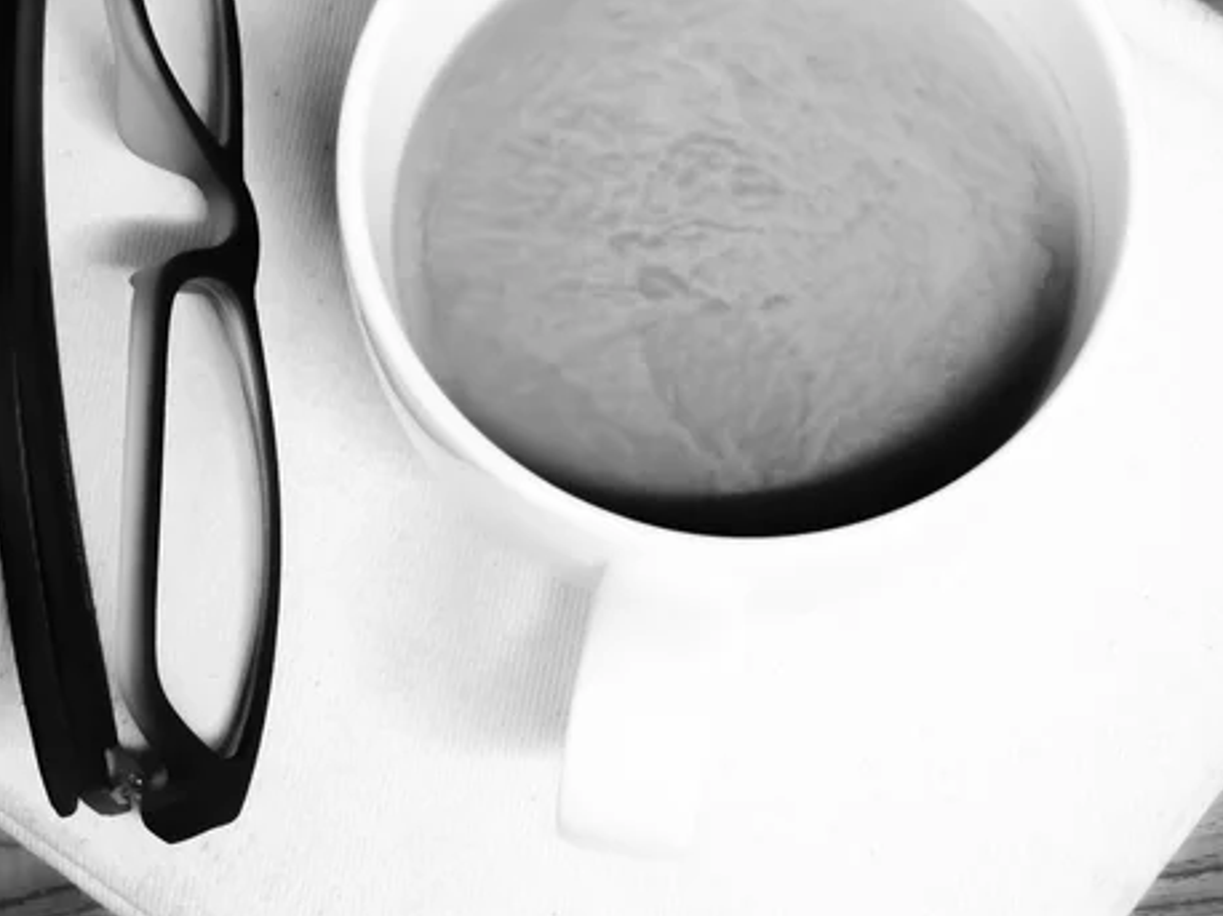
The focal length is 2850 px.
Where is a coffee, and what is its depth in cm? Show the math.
Location: (738, 231)
Edges: (401, 198), (1080, 257)
Apparent size = √((1080 − 401)² + (257 − 198)²) = 682 px
Actual size ≈ 7.7 cm
Depth = focal length × actual size ÷ apparent size = 2850 × 7.7 ÷ 682 = 32.2 cm
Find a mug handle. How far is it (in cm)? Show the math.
Location: (644, 709)
Edges: (618, 850), (671, 570)
Apparent size = √((671 − 618)² + (850 − 570)²) = 285 px
Actual size ≈ 3.0 cm
Depth = focal length × actual size ÷ apparent size = 2850 × 3.0 ÷ 285 = 30.0 cm
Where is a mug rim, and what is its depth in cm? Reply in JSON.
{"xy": [359, 142], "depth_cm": 30.9}
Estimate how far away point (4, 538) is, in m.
0.35
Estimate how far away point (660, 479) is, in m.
0.32
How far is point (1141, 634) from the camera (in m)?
0.35
